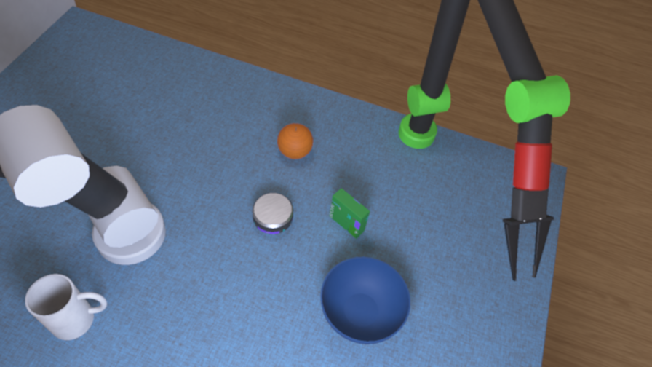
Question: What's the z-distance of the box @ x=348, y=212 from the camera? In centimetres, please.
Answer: 105.4 cm

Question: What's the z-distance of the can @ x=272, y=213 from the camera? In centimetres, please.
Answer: 107.8 cm

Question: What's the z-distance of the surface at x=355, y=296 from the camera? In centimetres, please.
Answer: 102.3 cm

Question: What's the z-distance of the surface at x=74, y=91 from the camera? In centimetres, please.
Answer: 126.8 cm

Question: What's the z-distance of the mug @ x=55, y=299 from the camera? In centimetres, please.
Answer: 94.4 cm

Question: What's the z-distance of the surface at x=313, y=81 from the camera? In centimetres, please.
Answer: 220.4 cm

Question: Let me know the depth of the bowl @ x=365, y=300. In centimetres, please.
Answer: 102.1 cm

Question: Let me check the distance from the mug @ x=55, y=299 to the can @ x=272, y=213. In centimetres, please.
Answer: 42.5 cm

